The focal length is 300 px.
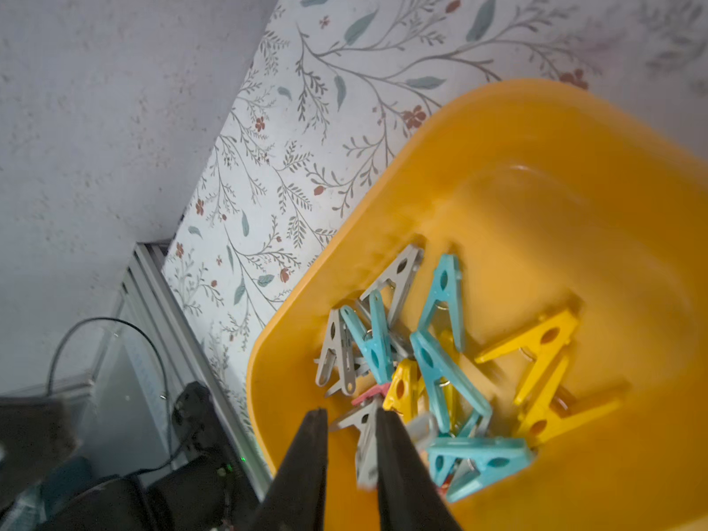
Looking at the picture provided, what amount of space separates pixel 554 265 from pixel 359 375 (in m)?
0.143

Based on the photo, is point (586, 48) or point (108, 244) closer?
point (586, 48)

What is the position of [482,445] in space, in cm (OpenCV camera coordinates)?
(7.1, 9.4, 16.8)

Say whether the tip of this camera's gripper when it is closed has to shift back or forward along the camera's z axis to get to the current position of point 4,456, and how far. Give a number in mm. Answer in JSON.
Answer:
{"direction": "back", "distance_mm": 22}

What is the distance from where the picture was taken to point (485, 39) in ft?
0.617

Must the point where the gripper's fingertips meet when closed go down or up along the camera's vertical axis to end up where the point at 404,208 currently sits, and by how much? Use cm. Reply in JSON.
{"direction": "up", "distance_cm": 8.1}

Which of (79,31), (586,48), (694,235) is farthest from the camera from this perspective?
(79,31)

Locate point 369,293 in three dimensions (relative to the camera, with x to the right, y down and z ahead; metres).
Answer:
(0.011, 0.018, 0.215)

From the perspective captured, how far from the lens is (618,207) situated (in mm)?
150

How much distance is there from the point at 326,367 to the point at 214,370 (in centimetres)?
18.3

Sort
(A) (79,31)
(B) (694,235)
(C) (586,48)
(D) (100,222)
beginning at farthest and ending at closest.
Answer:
(D) (100,222), (A) (79,31), (C) (586,48), (B) (694,235)

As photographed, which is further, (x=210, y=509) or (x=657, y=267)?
(x=210, y=509)

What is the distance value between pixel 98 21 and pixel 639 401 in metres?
0.478

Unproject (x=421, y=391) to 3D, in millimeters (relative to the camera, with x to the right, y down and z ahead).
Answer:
(42, 73, 188)

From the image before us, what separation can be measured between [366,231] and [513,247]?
0.290 feet

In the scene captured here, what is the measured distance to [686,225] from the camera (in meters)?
0.123

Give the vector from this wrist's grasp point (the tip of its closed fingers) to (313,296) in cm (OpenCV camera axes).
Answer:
(-2.6, -3.1, 9.6)

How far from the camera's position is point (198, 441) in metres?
0.332

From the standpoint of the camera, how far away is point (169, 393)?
38.3 cm

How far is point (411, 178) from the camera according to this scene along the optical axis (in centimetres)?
16.0

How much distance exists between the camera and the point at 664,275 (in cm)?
14.6

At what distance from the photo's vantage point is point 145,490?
25.1 cm

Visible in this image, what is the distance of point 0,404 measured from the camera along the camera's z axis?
7.6 centimetres

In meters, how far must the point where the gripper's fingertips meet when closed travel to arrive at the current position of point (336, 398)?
0.148

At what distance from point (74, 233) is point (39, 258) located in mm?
48

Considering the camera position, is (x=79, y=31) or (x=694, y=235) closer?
(x=694, y=235)

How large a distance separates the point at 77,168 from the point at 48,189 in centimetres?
3.6
